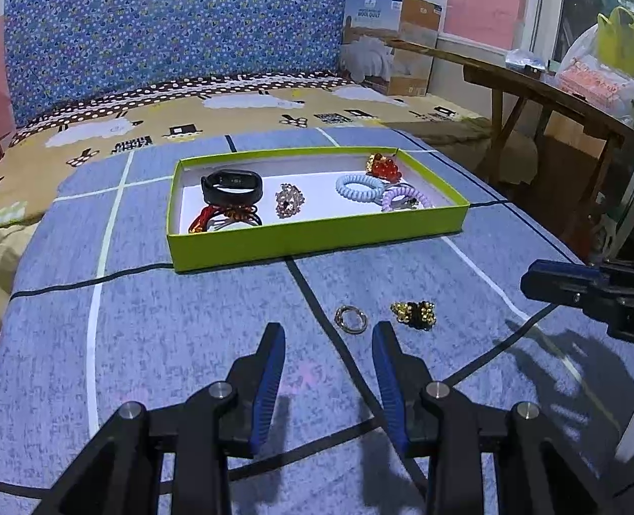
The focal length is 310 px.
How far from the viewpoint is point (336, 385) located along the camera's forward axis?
16.5 centimetres

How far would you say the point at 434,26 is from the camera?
3.617 ft

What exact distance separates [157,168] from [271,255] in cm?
24.5

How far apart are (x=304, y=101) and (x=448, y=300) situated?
987 millimetres

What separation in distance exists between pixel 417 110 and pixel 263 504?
124.6 cm

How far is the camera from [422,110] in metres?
1.082

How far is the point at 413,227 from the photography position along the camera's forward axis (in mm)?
271

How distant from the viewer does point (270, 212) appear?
29.3cm

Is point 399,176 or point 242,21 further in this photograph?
point 242,21

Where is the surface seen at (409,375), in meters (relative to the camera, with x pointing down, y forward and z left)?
(0.036, 0.086, -0.028)

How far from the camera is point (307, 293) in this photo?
21.9cm

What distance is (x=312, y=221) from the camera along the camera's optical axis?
231 millimetres

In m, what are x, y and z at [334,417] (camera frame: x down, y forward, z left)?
(0.085, 0.149, -0.009)

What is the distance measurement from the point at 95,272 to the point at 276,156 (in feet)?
0.761

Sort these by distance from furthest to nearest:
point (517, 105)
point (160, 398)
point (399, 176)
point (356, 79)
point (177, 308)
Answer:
point (356, 79) → point (517, 105) → point (399, 176) → point (177, 308) → point (160, 398)

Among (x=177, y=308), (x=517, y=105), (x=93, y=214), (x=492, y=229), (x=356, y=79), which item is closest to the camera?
(x=177, y=308)

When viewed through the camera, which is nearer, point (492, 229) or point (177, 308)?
point (177, 308)

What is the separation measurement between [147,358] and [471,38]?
1683 mm

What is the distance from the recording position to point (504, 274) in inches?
9.99

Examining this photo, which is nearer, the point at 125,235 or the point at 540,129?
the point at 125,235

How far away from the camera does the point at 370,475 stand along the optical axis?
4.86 inches

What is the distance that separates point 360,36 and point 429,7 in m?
0.381

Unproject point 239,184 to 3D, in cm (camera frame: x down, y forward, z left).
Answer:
(-7.8, 32.0, 8.4)
